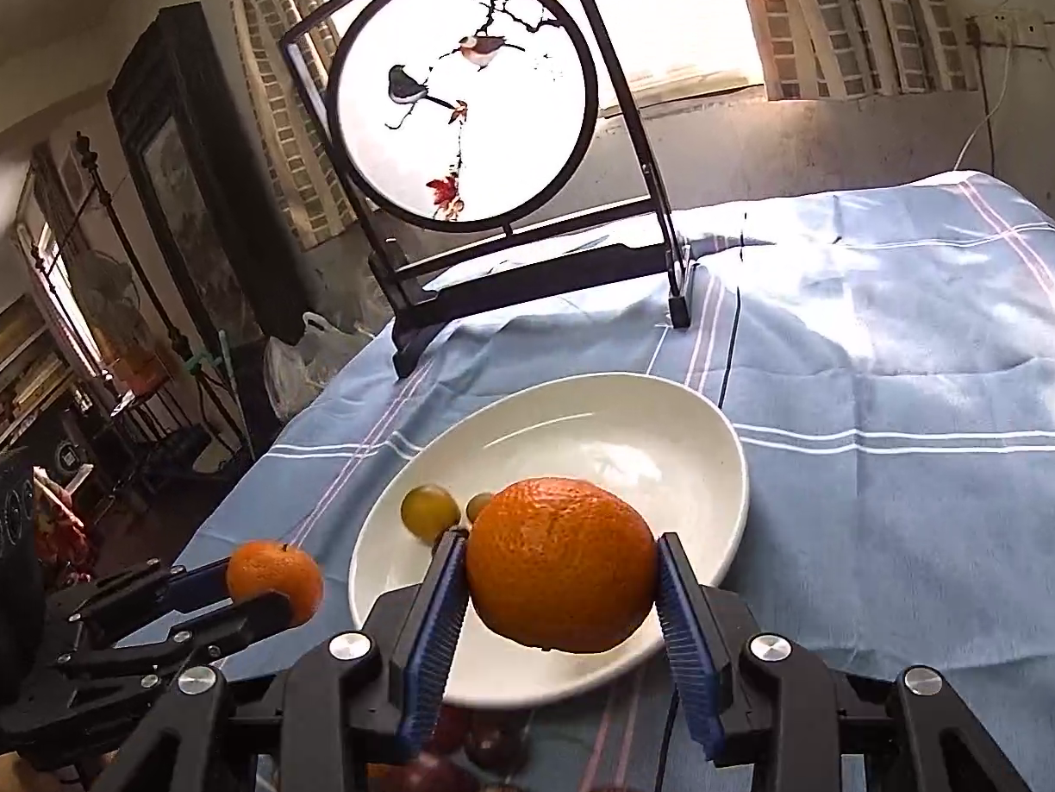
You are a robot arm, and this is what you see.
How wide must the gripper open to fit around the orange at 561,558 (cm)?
4.0
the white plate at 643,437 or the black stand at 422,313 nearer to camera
white plate
